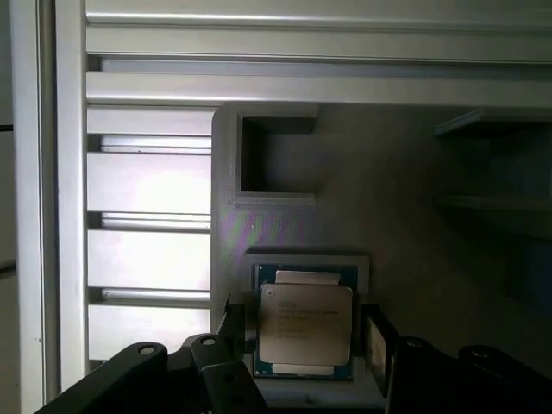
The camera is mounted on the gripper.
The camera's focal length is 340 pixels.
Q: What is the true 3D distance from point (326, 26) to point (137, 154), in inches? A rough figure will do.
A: 5 in
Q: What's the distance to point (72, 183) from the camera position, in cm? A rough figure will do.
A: 17 cm
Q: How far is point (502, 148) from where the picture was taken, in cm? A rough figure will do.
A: 15 cm
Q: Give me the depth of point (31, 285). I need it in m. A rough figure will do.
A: 0.18 m
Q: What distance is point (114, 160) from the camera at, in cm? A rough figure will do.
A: 17 cm
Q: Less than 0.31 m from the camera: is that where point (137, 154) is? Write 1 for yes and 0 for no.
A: 1
